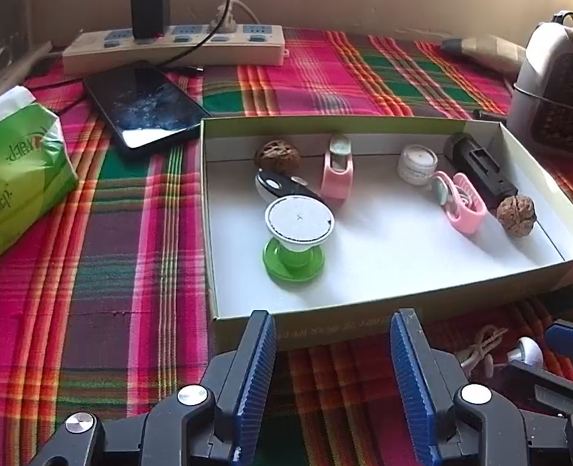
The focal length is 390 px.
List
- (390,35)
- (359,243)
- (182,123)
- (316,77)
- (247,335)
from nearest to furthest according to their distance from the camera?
(247,335), (359,243), (182,123), (316,77), (390,35)

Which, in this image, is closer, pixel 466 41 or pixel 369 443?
pixel 369 443

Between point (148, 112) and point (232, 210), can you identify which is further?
point (148, 112)

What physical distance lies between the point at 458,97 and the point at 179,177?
0.33 meters

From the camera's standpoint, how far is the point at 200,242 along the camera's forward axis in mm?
217

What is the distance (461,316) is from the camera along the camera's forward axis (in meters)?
0.19

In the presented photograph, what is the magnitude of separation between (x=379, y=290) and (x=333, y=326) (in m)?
0.05

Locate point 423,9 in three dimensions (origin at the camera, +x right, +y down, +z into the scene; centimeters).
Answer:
(20.8, -35.5, 51.3)

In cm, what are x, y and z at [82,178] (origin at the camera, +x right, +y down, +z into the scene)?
(-14.5, -3.7, 24.5)

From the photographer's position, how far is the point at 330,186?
0.23m

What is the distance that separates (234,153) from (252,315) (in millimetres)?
167

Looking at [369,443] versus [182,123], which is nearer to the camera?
[369,443]

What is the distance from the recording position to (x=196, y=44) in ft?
1.19

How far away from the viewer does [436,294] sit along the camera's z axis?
0.16 m

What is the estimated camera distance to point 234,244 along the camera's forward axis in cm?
21.5

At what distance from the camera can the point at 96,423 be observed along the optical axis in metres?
0.07

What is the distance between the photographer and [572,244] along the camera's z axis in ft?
0.71

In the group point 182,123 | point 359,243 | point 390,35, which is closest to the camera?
point 359,243

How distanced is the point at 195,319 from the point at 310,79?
0.28 m

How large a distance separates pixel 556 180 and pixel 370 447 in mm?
299

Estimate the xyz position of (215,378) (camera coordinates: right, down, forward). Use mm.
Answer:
(-18, 35, 88)

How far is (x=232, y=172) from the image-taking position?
25.6cm

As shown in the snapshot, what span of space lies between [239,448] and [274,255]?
0.451 feet
